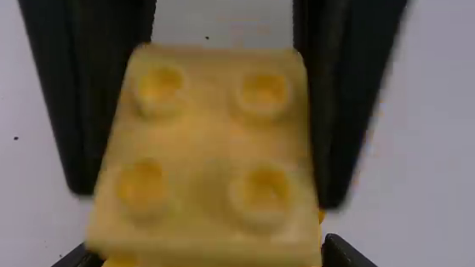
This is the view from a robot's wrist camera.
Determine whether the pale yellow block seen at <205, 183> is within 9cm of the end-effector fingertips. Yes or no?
Yes
